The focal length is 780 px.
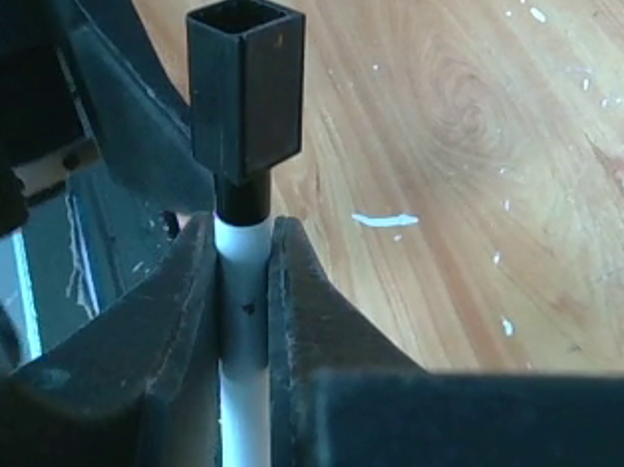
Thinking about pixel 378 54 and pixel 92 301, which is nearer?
pixel 378 54

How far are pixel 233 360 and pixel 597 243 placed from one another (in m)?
0.193

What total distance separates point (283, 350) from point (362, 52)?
0.966ft

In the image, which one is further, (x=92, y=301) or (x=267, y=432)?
(x=92, y=301)

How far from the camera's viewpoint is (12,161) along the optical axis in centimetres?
22.9

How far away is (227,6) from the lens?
0.104 m

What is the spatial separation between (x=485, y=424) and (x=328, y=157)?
332mm

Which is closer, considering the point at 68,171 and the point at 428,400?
the point at 428,400

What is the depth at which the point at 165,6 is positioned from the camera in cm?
46.6

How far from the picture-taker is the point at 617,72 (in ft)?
0.940

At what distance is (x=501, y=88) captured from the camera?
31.5 centimetres

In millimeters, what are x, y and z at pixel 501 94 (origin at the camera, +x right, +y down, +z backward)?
(77, -57, -315)

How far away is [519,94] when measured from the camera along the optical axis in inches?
12.19

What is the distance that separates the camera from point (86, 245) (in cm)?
46.0

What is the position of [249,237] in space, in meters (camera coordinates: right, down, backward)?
(-0.010, 0.000, -0.120)

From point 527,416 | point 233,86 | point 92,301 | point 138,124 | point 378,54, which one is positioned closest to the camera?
point 527,416

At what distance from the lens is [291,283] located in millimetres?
108

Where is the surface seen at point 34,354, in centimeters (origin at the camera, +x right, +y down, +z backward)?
(-16.6, 7.2, -46.9)

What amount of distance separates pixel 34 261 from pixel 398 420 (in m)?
0.488

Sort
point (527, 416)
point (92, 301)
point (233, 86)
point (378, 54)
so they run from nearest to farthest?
point (527, 416) < point (233, 86) < point (378, 54) < point (92, 301)

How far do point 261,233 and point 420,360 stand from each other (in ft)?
0.684

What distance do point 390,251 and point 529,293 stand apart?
0.063 m

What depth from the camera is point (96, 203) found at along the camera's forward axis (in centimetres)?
46.4
